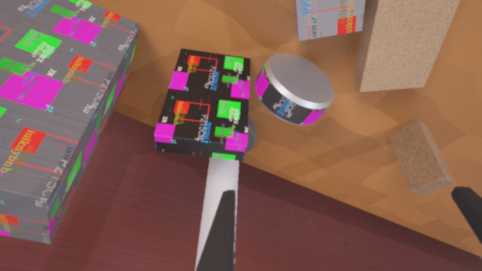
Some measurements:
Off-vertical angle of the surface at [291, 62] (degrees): 0
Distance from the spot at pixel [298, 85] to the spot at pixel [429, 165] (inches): 8.4
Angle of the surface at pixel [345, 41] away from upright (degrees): 90
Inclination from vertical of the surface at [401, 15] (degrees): 90
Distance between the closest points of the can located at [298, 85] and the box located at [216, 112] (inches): 0.3
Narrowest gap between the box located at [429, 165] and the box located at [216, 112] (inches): 9.5
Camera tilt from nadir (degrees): 50
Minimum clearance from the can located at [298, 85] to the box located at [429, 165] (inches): 6.3
